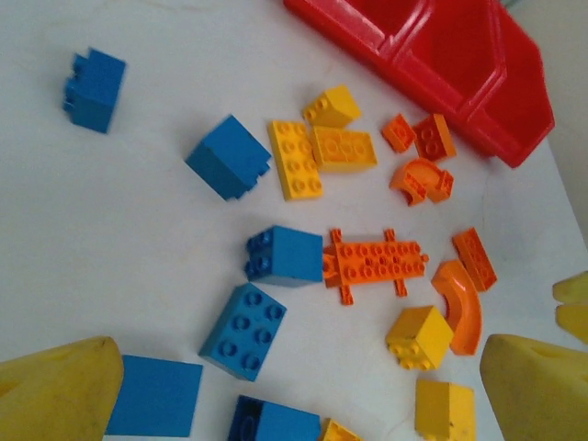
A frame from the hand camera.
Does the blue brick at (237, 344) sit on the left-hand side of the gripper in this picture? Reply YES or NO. YES
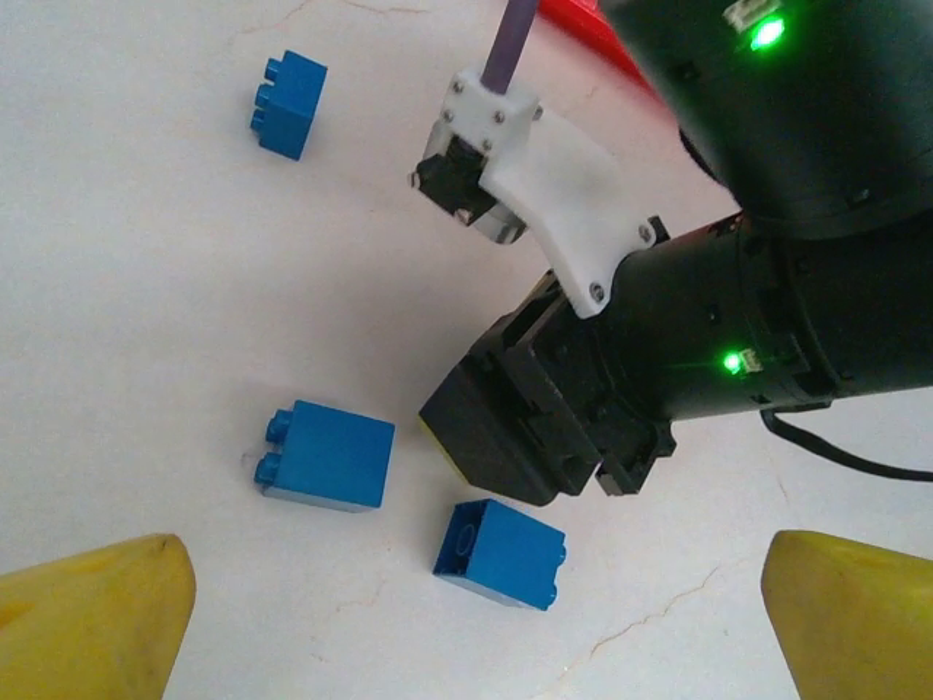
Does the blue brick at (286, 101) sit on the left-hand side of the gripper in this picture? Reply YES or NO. YES
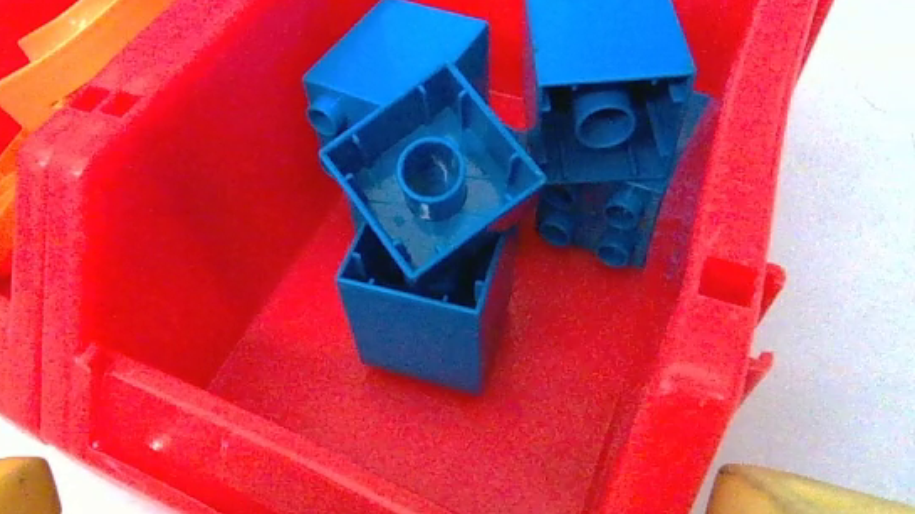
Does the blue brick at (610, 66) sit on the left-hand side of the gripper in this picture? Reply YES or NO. NO
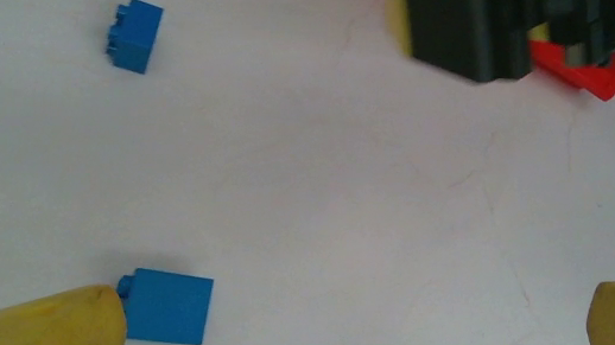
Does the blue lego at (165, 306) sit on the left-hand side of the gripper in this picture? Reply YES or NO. YES
